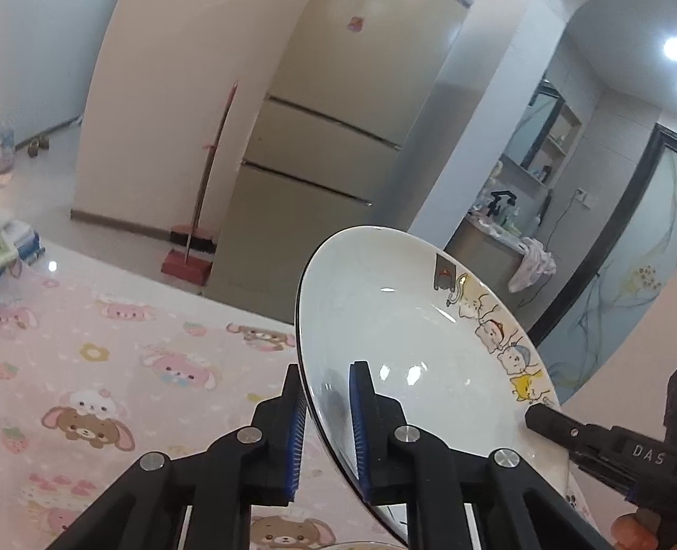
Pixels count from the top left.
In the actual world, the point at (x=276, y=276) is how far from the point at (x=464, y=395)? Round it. approximately 1.2 metres
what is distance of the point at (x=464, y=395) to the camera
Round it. approximately 0.2 metres
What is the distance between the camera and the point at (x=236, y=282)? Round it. approximately 1.3 metres
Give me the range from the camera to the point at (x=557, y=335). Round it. approximately 1.8 metres
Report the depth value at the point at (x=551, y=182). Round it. approximately 1.9 metres
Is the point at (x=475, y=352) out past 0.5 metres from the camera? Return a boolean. false
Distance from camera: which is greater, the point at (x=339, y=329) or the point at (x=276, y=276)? the point at (x=276, y=276)
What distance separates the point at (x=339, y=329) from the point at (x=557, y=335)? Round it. approximately 2.2 metres
